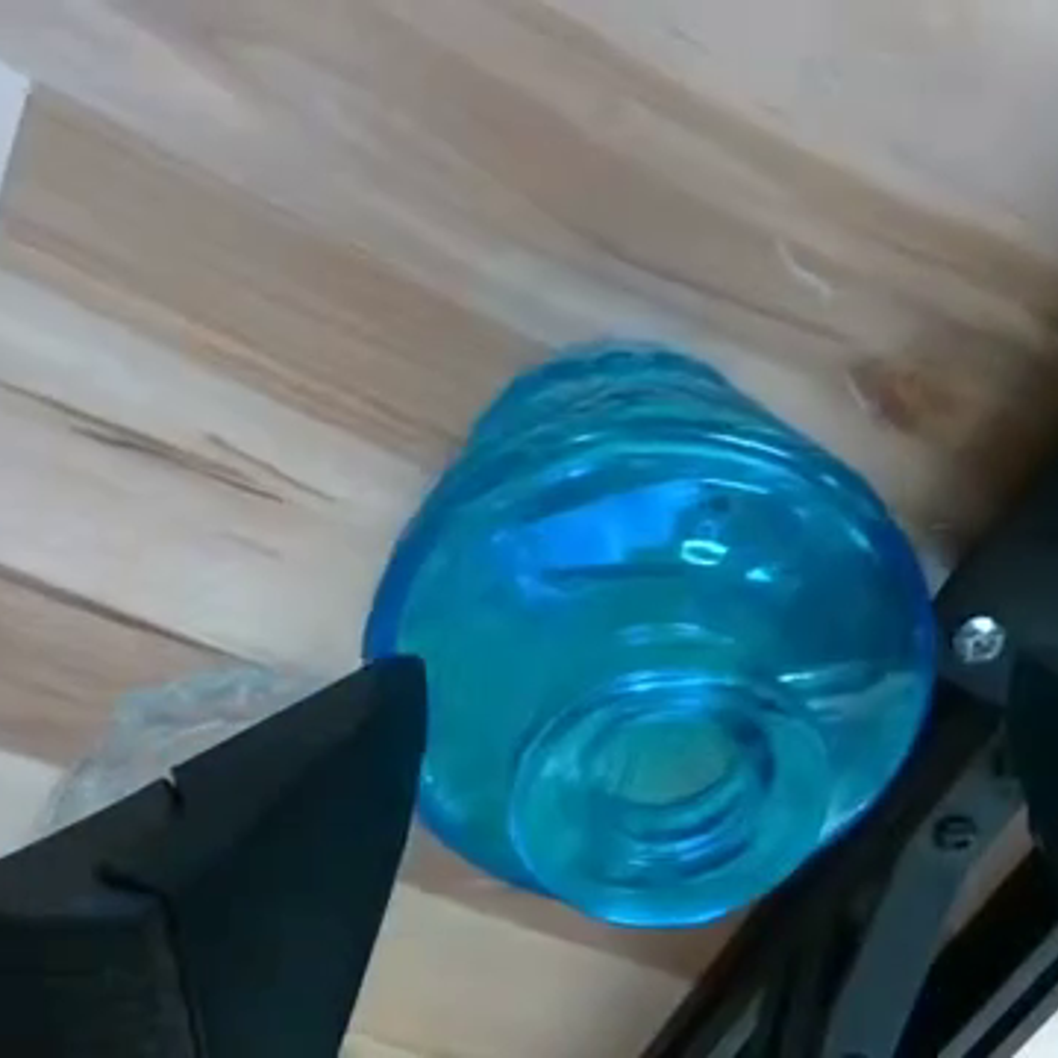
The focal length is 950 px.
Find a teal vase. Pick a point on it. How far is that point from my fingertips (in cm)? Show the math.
Where the fingertips would meet: at (719, 692), depth ≈ 10.9 cm
Teal vase: at (653, 677), depth ≈ 11.2 cm
Ahead = object depth - fingertip depth = 11.2 - 10.9 = 0.3 cm
Right of the fingertips ≈ -0.7 cm
Down from the fingertips ≈ -0.1 cm
Total distance = √(ahead² + right² + down²) = √(0.3² + (-0.7)² + (-0.1)²) = 0.8 cm
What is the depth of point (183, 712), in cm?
20.4
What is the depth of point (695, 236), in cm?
17.2
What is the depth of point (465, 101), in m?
0.16
